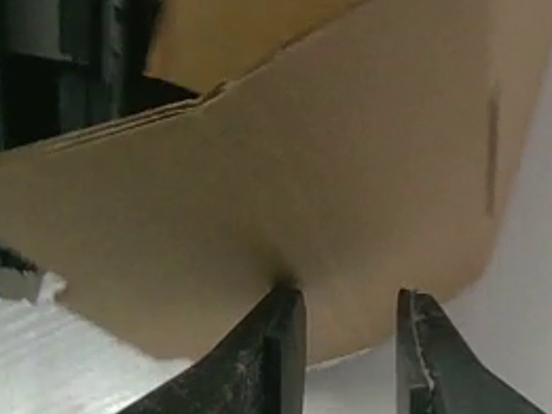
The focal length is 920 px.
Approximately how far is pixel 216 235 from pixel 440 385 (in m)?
0.05

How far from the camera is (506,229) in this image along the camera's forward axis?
8.15 inches

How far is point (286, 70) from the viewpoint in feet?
0.35

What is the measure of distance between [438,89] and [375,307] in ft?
0.24

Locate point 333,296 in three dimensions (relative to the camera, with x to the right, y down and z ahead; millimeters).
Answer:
(11, 16, 165)

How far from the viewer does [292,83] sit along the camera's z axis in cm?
10.8

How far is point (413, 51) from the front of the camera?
10.5cm

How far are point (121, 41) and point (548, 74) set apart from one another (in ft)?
0.39

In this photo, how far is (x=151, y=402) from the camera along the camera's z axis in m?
0.10

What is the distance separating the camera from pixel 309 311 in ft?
0.55

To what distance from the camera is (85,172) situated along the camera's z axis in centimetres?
12.5

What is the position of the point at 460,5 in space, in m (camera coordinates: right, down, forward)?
(0.020, -0.022, 0.099)

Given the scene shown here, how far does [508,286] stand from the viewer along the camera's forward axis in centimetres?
20.2

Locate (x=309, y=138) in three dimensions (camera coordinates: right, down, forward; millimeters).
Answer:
(5, -9, 118)

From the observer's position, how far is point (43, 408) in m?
0.23
